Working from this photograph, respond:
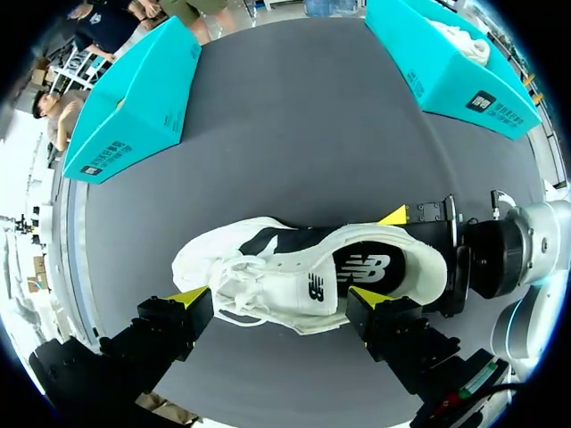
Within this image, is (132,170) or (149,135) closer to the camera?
(149,135)

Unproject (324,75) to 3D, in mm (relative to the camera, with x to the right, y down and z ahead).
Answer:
(67, -230, 233)

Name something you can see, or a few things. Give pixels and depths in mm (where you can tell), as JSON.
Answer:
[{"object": "dark insole", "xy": [366, 268], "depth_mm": 176}, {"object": "tongue", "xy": [317, 287], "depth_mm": 136}, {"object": "laces", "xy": [242, 285]}]

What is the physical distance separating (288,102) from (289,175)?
118mm

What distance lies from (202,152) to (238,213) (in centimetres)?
11.9

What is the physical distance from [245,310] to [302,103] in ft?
0.89

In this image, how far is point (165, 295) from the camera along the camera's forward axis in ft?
0.87

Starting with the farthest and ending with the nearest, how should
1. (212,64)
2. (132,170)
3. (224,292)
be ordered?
(132,170), (212,64), (224,292)

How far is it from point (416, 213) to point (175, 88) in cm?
40.8

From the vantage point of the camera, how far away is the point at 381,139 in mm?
214

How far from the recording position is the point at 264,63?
0.836 feet

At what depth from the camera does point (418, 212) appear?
162mm

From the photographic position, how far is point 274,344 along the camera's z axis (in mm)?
226

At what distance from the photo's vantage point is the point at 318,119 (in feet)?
0.76

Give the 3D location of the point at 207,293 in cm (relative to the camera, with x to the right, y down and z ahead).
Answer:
(-4.2, 4.2, 9.3)

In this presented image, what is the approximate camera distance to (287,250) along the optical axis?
0.496 ft

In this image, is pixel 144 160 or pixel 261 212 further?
pixel 144 160

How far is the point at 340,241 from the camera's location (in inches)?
5.49
